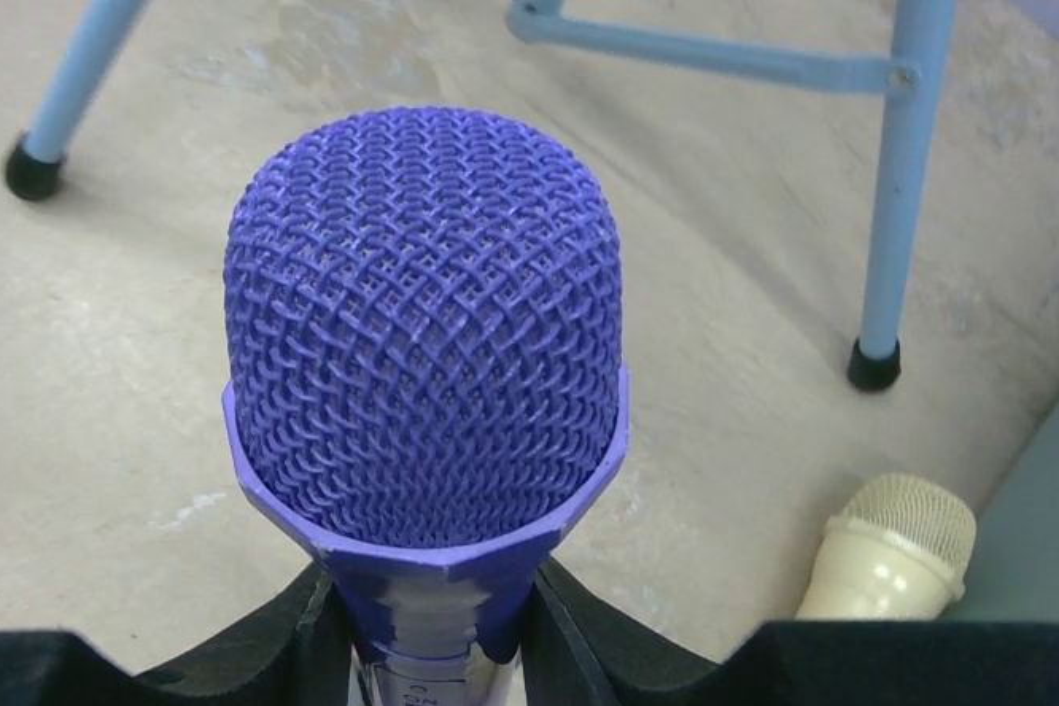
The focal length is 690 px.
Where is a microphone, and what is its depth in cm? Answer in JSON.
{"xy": [423, 401], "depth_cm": 6.4}
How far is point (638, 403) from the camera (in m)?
0.296
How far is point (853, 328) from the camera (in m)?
0.317
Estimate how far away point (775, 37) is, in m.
0.348
